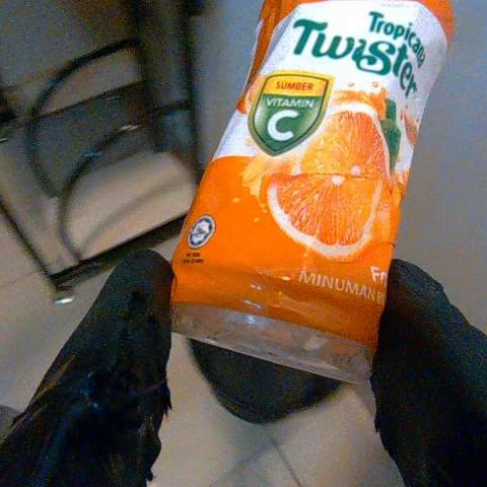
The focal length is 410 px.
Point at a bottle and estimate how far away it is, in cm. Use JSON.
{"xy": [282, 258], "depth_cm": 8.3}
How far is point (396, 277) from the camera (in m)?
0.08
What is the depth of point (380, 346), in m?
0.08
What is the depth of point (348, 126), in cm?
9.3
